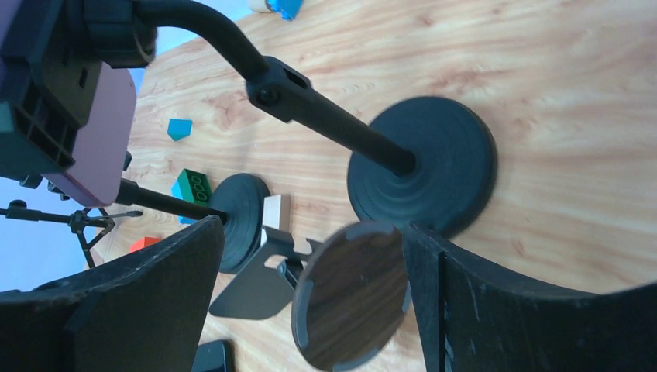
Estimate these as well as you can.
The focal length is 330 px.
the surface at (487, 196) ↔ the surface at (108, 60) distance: 8.1 in
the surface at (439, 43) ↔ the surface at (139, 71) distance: 30.3 in
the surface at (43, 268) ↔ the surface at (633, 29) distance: 37.7 in
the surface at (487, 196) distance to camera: 8.2 in
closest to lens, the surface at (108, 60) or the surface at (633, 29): the surface at (108, 60)
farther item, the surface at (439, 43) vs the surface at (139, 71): the surface at (139, 71)
